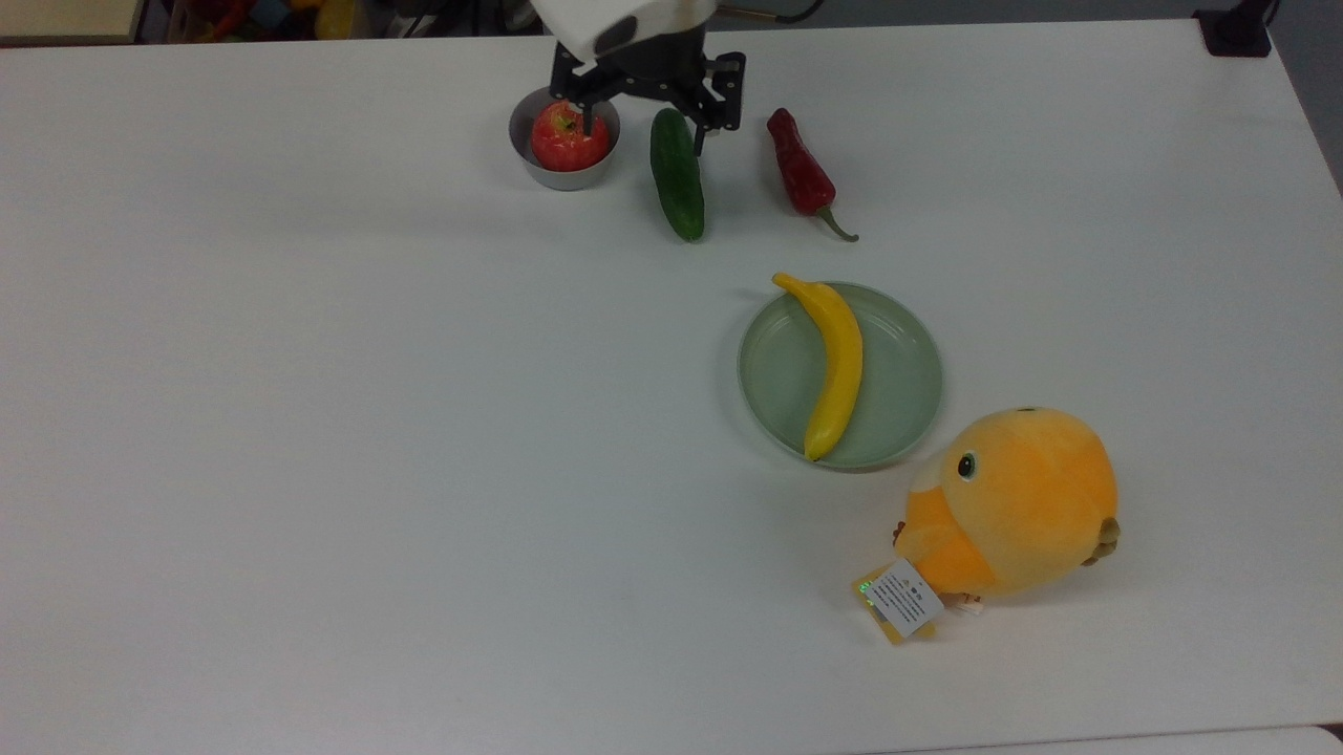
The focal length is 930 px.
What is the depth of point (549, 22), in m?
0.591
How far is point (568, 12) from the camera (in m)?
0.583
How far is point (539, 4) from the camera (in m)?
0.591
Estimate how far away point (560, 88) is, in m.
0.729
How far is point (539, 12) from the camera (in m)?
0.596
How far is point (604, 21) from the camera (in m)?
0.579
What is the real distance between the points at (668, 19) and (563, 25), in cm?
7.0
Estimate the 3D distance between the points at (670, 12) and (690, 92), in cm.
13.5
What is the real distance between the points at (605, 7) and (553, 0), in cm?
3.4
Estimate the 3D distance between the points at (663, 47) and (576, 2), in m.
0.077
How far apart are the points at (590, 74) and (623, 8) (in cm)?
16.4
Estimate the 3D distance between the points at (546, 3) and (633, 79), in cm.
12.0
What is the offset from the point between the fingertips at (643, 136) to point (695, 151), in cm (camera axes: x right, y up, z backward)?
4.3, -1.5, 1.0
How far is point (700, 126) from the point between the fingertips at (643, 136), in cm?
6.3
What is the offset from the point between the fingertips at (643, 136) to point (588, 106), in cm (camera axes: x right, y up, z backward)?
-4.3, 1.3, 4.5
